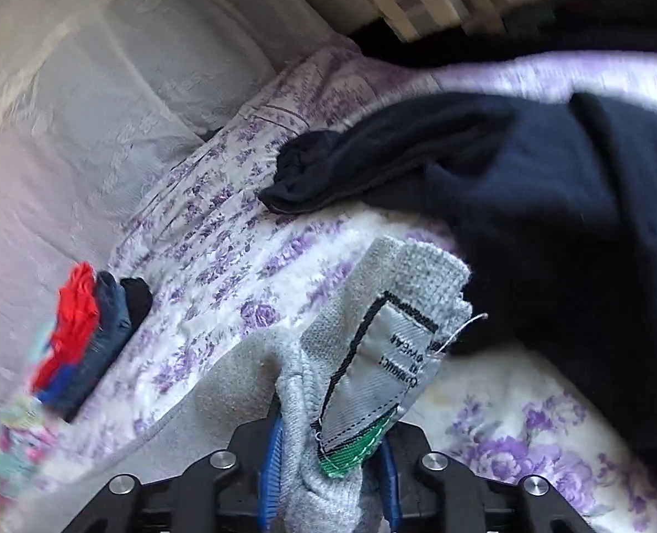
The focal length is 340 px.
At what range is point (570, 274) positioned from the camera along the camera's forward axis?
0.323 ft

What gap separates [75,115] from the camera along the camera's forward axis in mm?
598

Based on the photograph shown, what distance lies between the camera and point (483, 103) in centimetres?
21.2

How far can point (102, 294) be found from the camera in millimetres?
480

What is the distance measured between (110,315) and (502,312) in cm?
56.5

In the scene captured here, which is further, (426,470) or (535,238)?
(535,238)

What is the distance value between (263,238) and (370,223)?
17.5cm

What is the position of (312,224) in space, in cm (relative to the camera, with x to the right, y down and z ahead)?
(-1.6, -4.2, 34.2)

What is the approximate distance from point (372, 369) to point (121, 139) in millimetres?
831

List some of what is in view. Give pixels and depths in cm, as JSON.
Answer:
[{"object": "dark navy garment", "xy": [604, 244], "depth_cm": 8.6}]

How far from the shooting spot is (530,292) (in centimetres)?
11.0

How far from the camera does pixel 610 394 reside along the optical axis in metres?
0.077

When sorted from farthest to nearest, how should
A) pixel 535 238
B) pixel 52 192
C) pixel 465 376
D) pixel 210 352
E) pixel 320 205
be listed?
1. pixel 52 192
2. pixel 320 205
3. pixel 210 352
4. pixel 465 376
5. pixel 535 238

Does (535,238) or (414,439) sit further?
(535,238)

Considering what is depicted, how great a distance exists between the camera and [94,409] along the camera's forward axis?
39.1 cm

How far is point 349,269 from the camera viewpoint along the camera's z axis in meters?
0.244

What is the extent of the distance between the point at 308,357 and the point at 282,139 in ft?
1.994

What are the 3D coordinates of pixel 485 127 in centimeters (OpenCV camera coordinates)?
(10.6, -9.9, 20.3)
